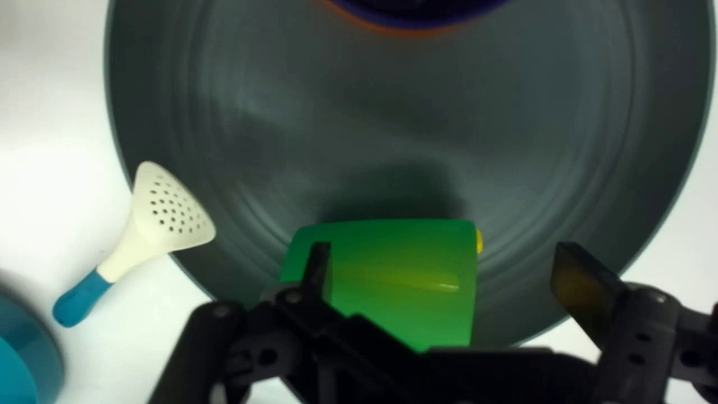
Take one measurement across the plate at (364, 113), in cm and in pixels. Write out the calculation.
Actual span ≈ 24.7 cm
Opposite edges: (125, 173), (687, 173)
Span in the image = 687 - 125 = 562 px
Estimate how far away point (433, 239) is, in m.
0.176
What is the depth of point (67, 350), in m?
0.257
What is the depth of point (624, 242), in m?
0.204
